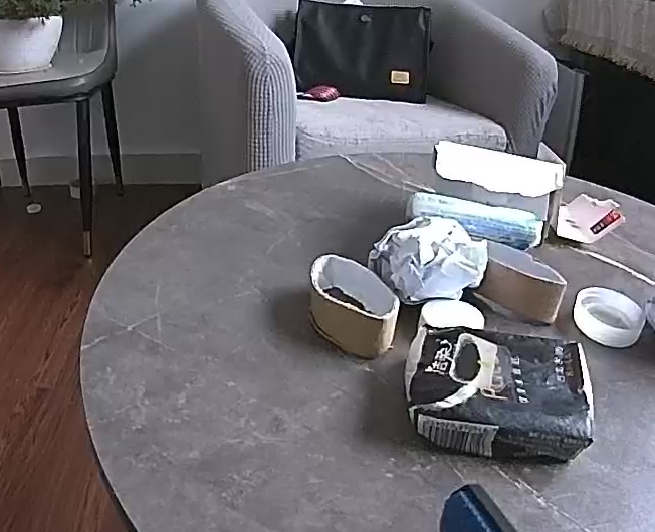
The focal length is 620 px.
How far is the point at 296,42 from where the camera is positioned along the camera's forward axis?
54.06 inches

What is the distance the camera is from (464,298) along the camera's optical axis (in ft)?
1.03

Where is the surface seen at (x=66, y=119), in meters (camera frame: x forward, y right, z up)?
(1.686, -0.756, 0.449)

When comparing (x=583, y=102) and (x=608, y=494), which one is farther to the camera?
(x=583, y=102)

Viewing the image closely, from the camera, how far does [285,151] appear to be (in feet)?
3.53

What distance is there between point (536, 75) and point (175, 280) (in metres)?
1.09

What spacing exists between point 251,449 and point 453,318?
11.7 cm

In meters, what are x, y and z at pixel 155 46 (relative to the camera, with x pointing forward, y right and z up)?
(1.606, -0.457, 0.622)

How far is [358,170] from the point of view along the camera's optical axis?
1.554ft

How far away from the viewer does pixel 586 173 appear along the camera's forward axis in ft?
5.28

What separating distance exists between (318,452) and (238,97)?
0.93 metres

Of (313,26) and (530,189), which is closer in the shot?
(530,189)

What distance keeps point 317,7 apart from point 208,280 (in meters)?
1.21

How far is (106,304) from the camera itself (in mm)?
282

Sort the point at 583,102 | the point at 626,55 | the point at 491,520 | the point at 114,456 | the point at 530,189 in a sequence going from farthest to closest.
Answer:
the point at 583,102
the point at 626,55
the point at 530,189
the point at 114,456
the point at 491,520

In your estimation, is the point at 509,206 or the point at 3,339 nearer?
the point at 509,206

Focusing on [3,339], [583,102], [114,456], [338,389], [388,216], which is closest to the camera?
[114,456]

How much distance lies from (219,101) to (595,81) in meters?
1.01

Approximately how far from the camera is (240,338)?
0.27 metres

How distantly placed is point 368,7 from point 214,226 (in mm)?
1145

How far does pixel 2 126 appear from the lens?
167.6cm

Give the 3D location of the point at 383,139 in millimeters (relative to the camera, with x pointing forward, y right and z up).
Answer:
(1135, 109, 235)

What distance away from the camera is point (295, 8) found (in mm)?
1391
